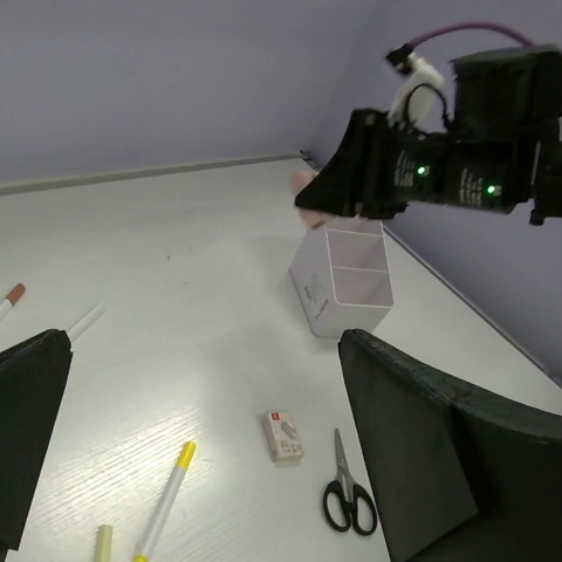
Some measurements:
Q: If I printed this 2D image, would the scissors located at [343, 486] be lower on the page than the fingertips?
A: yes
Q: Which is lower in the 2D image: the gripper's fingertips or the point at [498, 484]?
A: the point at [498, 484]
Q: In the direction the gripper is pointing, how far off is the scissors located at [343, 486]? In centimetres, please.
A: 6.1
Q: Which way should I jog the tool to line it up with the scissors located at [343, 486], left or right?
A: right
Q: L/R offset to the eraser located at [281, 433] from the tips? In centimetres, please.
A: right: 7.2
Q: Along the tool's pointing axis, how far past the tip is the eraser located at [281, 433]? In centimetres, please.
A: 10.9
